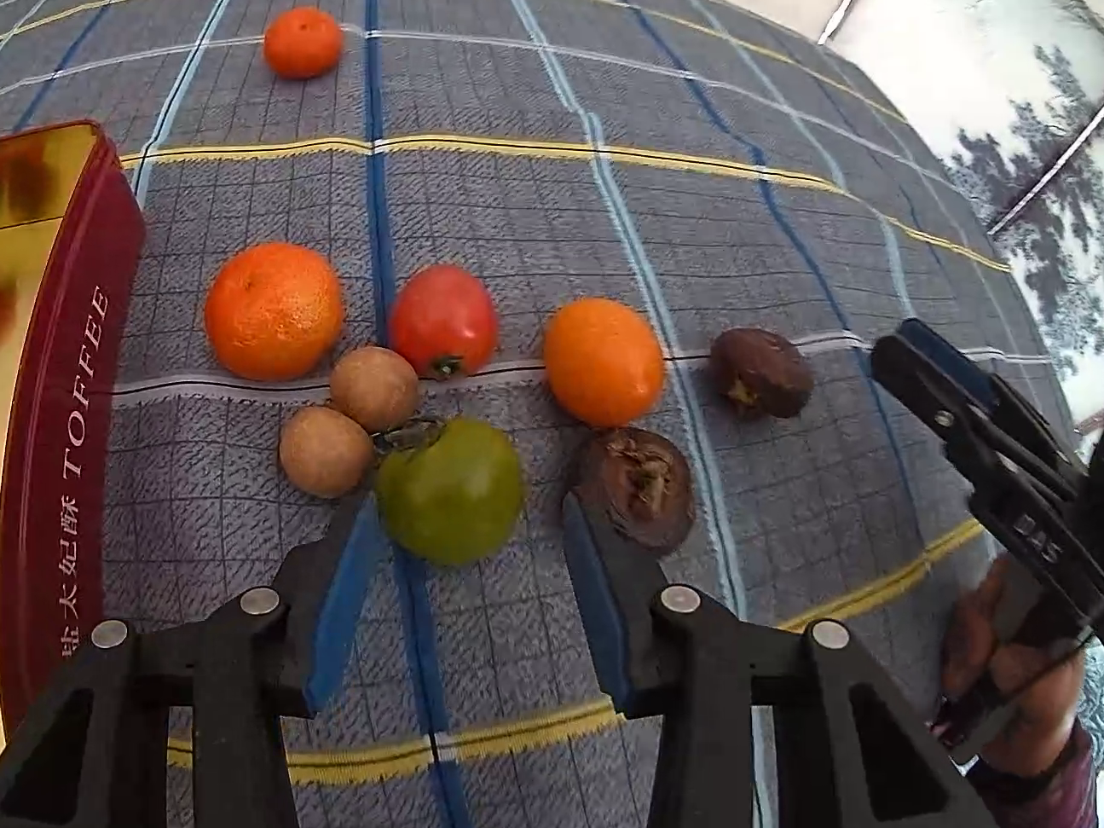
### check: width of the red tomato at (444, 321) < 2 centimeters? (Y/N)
N

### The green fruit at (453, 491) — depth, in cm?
12.1 centimeters

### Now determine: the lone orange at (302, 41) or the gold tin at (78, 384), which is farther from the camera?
the lone orange

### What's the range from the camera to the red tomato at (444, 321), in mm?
145 millimeters

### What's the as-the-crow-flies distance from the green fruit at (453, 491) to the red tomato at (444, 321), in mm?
49 millimeters

